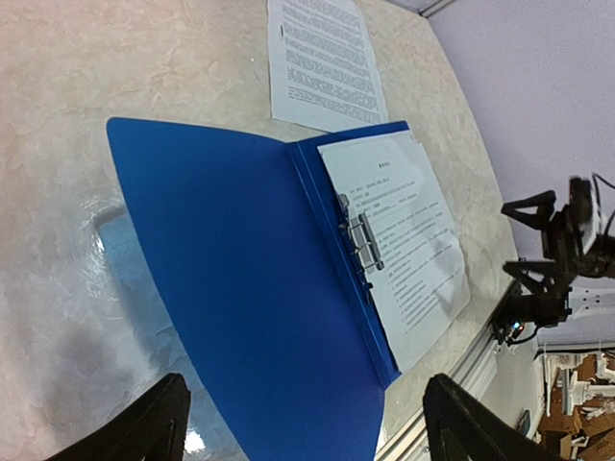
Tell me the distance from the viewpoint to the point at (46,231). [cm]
The camera is 19.5 cm from the point at (46,231).
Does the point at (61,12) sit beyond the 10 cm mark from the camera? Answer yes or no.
Yes
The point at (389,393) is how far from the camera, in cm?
About 36.6 cm from the camera.
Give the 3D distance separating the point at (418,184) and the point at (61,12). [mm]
It's about 512 mm.
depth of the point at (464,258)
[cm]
Around 53.2 cm.
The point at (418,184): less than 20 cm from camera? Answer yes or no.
No
